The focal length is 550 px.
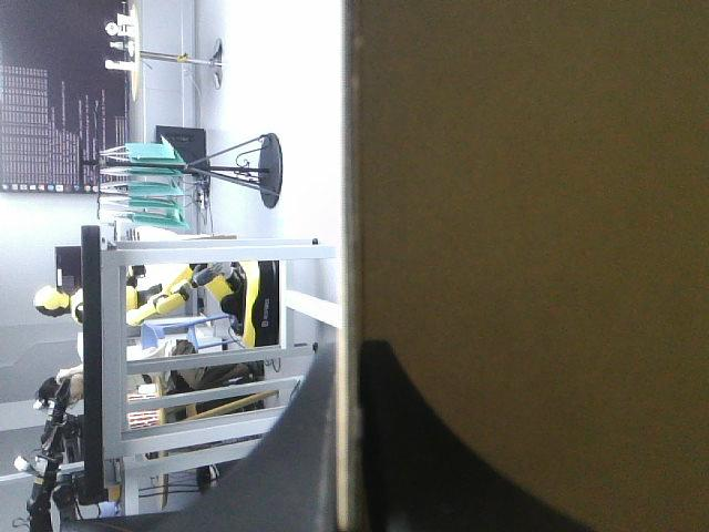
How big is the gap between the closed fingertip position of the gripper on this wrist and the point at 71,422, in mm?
2240

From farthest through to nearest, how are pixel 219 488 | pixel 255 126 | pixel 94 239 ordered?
1. pixel 255 126
2. pixel 94 239
3. pixel 219 488

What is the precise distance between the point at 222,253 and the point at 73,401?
0.851m

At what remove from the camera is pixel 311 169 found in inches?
111.42

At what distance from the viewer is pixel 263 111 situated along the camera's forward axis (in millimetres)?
3623

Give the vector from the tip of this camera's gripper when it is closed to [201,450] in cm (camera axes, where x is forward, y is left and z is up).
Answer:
(170.3, 49.4, -67.0)

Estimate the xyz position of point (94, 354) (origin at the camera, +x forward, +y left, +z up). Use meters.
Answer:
(1.543, 0.713, -0.323)

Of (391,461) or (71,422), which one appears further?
(71,422)

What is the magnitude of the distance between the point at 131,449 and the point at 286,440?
178.6cm

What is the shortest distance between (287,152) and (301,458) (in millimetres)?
3165

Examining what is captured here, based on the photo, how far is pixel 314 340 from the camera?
293.7cm

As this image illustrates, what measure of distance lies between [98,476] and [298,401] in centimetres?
178.3

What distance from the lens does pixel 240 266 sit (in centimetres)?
359.3

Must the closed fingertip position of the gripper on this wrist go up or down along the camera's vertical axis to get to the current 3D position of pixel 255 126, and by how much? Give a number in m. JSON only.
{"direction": "up", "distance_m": 0.800}

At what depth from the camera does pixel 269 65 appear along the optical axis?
352.9 cm

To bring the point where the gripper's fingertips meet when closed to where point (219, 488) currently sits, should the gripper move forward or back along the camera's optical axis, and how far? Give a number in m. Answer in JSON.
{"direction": "back", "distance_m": 0.052}

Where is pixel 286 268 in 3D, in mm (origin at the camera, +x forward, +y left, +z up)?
(3061, 357, -170)

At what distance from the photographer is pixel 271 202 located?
3387 mm

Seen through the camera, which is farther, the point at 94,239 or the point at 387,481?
the point at 94,239

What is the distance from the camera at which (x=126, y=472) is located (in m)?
1.749

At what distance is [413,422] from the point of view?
83 mm

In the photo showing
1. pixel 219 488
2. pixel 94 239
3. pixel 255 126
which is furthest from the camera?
pixel 255 126

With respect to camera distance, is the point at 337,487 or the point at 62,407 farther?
the point at 62,407

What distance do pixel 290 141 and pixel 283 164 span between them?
17.2 cm

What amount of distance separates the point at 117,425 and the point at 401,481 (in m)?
1.776

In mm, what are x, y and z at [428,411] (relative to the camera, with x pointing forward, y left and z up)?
(87, -12, -27)

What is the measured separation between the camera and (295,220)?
302.6cm
